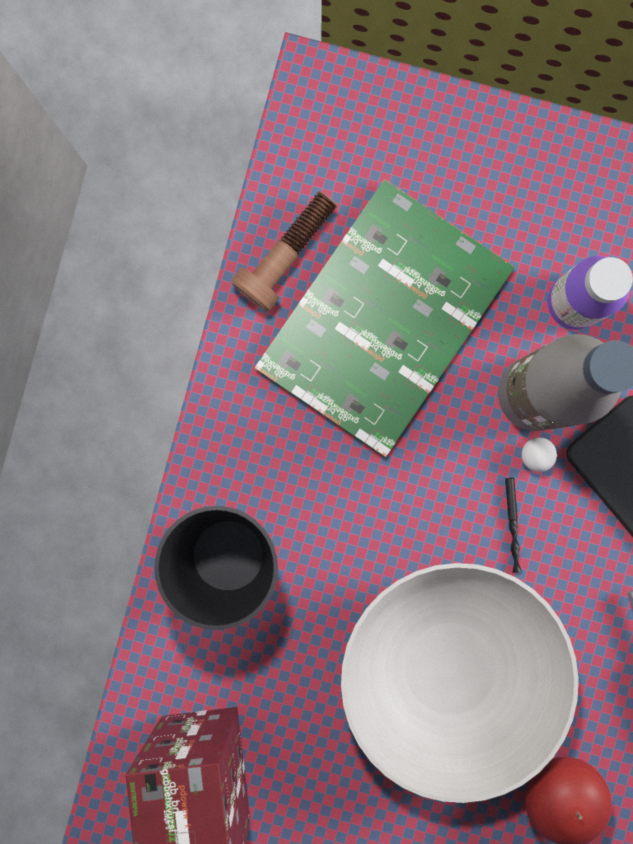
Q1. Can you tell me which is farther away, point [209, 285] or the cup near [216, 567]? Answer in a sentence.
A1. Point [209, 285] is farther.

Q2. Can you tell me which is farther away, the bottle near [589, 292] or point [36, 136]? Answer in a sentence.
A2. Point [36, 136] is farther.

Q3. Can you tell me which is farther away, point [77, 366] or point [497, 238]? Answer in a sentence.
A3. Point [77, 366] is farther.

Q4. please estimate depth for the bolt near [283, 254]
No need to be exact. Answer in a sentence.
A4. The depth is 33 inches.

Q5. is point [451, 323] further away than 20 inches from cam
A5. Yes

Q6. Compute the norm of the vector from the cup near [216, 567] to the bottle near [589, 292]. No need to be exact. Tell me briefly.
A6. ~14 inches

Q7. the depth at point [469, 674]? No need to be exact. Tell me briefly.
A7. Around 33 inches.

